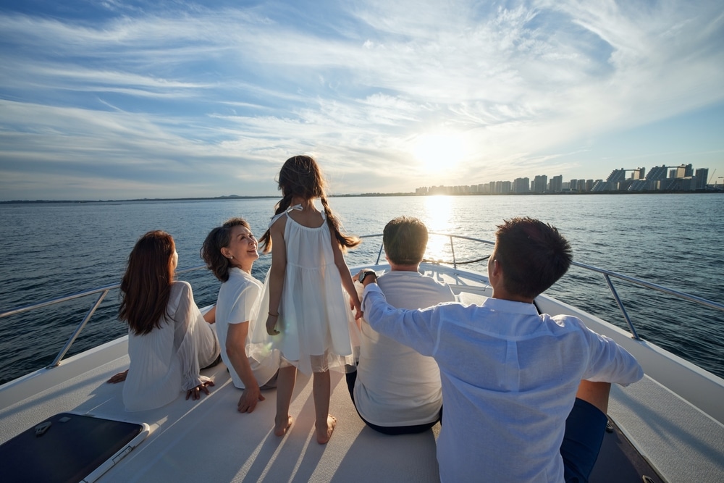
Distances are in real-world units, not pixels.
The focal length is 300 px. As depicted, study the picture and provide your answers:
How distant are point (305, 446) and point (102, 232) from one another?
95.4ft

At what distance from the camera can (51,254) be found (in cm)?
1493

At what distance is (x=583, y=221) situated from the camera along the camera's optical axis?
27.6 meters

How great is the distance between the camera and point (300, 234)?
1.64 metres

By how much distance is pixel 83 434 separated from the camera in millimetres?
1651

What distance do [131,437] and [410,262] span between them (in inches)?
72.0

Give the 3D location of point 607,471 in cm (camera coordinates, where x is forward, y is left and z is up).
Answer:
(144, -116, -109)

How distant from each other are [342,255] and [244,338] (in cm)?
85

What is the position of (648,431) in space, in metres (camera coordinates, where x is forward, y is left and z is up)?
(1.72, -1.62, -1.08)

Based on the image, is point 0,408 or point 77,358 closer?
point 0,408

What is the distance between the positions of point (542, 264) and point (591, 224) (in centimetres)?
3023

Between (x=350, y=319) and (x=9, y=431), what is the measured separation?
6.96 feet

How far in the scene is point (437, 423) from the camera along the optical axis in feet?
5.93

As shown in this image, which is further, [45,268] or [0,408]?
[45,268]

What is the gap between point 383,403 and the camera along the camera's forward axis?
1.59 metres

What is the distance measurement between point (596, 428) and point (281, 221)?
5.44ft

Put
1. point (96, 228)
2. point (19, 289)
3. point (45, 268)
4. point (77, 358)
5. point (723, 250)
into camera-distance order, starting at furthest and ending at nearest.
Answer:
point (96, 228) > point (723, 250) > point (45, 268) > point (19, 289) > point (77, 358)

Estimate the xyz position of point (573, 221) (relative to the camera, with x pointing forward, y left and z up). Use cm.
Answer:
(2792, -1940, 186)

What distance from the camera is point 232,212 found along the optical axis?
49000 millimetres

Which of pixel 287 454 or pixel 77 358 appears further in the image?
pixel 77 358

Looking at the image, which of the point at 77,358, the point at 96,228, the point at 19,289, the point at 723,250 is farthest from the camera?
the point at 96,228

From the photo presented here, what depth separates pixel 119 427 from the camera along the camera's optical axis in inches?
68.8

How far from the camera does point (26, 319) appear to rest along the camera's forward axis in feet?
24.8
